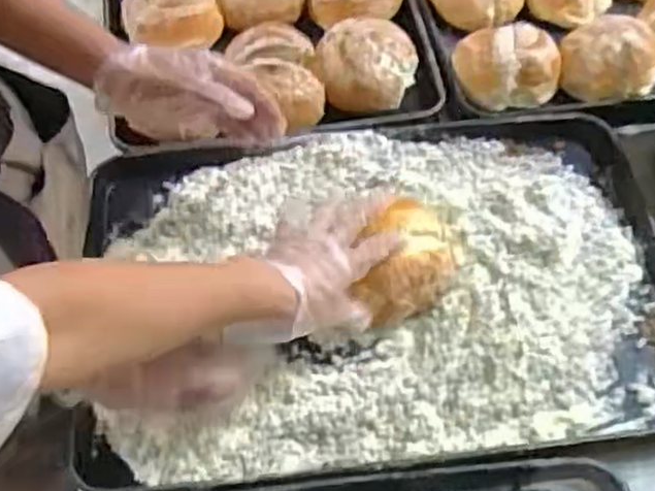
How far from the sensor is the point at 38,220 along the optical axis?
2.161 ft

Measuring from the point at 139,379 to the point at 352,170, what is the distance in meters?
0.349

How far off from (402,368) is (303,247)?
15.1 cm

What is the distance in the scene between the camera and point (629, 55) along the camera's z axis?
89.3 centimetres

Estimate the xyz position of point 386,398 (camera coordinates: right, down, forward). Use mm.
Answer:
(55, 142, 703)

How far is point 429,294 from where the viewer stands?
2.420 feet

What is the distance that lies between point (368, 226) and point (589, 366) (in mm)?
249

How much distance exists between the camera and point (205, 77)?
716mm

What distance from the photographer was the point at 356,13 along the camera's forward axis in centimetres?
100.4

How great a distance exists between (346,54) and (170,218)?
0.282 metres

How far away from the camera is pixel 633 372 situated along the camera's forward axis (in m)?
0.729

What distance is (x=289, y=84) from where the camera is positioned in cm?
90.2

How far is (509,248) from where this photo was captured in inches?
30.70

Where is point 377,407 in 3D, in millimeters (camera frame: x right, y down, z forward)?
(46, 150, 698)

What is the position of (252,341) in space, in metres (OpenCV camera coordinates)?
(-0.062, 0.082, 0.641)

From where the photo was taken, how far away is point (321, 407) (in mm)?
696

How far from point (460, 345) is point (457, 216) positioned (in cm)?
14.5

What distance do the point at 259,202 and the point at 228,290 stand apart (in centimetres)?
27.7
